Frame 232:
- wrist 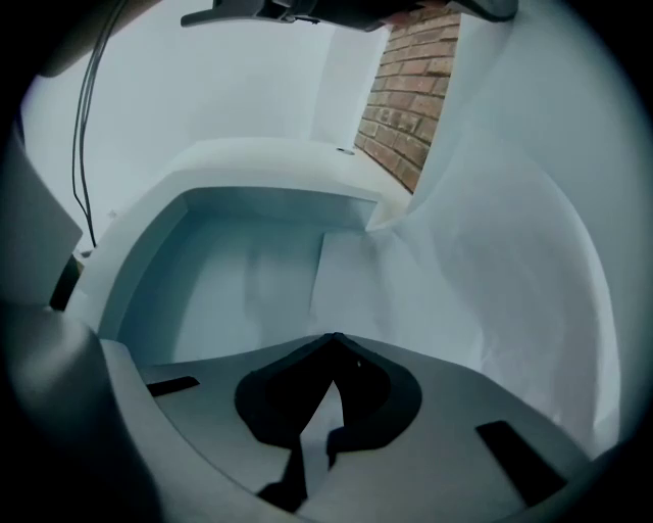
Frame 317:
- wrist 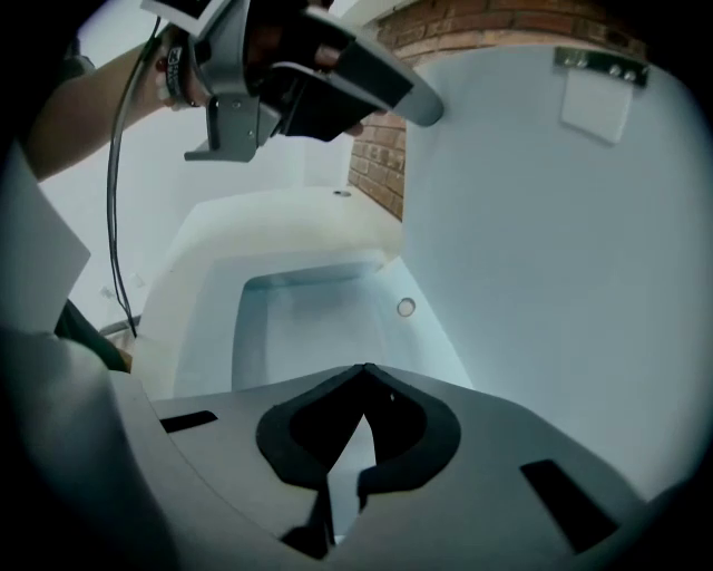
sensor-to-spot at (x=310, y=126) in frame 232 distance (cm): 51
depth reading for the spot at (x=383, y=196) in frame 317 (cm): 51
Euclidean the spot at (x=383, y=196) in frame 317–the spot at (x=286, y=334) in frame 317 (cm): 49
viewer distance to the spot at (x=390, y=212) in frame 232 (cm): 24
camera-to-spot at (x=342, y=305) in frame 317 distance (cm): 24
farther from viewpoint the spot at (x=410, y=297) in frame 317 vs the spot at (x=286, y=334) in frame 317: spot at (x=410, y=297) in frame 317
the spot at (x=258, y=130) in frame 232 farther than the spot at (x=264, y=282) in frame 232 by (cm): 35
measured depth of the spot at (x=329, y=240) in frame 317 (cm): 34
